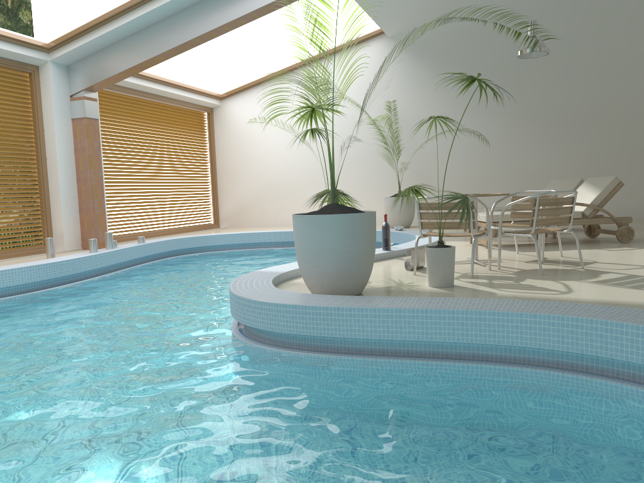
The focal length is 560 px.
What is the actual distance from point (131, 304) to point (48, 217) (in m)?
4.34

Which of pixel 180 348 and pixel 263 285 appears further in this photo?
pixel 263 285

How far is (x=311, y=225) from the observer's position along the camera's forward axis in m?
4.11

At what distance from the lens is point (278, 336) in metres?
3.93

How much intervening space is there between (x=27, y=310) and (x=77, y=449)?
12.2ft

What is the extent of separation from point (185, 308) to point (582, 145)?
359 inches

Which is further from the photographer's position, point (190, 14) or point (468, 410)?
point (190, 14)

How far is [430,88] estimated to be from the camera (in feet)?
39.7

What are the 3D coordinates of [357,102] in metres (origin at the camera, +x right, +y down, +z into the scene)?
(0.81, -3.15, 12.68)

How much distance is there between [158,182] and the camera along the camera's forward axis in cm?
1223

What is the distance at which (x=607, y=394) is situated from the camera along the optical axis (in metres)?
2.80

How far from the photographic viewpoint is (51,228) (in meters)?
9.16

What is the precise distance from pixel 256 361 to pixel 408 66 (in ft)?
33.0

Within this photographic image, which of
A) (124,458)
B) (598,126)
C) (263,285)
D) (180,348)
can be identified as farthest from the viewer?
(598,126)

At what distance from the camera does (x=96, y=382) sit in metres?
3.30

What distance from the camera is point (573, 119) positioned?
11.2 m

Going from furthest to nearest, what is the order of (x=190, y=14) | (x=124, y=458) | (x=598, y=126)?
(x=598, y=126) → (x=190, y=14) → (x=124, y=458)

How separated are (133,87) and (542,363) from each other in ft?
32.7

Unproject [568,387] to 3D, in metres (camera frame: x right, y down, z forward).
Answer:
(1.29, 0.76, 2.91)

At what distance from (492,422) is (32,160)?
29.0ft

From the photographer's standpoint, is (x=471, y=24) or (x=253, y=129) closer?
(x=471, y=24)

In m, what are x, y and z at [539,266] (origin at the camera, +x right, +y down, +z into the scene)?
(1.93, 0.22, 4.94)

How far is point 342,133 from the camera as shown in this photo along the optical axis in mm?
12867
